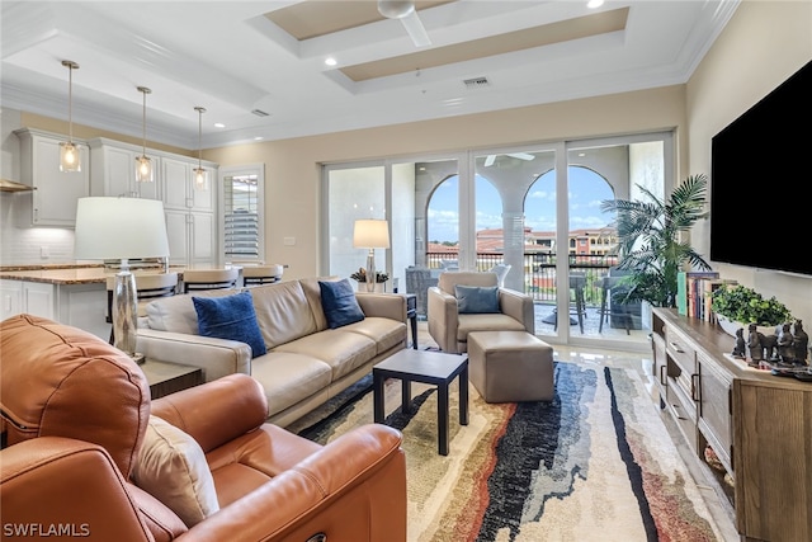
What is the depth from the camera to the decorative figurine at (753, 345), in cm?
156.0
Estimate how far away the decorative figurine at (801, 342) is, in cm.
149.7
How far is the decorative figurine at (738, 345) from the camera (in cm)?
164.9
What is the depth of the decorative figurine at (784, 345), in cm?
151.6
